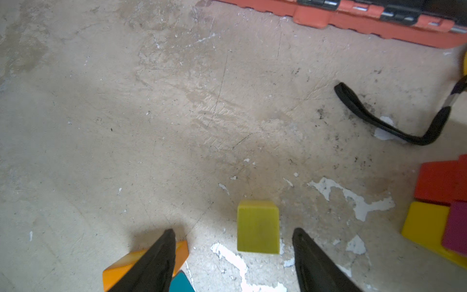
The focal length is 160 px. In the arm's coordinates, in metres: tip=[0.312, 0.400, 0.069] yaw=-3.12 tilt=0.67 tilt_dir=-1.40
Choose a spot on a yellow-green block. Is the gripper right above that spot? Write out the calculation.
Yellow-green block: pixel (258, 227)
Where the gripper would land: (235, 225)
Gap right in the picture ≈ 0.016 m
Gap up in the picture ≈ -0.001 m
Picture right, in the arm's axes = (cos(yaw), sin(yaw)) = (cos(-3.12), sin(-3.12)) = (-1.000, -0.022)
Picture up, in the arm's axes = (-sin(yaw), cos(yaw)) = (0.022, -1.000)
Move = gap right × picture right + gap up × picture up = 0.016 × (-1.000, -0.022) + (-0.001) × (0.022, -1.000) = (-0.016, 0.001) m
Target = tip + move = (0.312, 0.400) + (-0.016, 0.001) = (0.296, 0.401) m
Distance to move = √((-0.016)² + 0.001²) = 0.016 m
Lined up (within 0.02 m)? 0.016 < 0.02, so yes
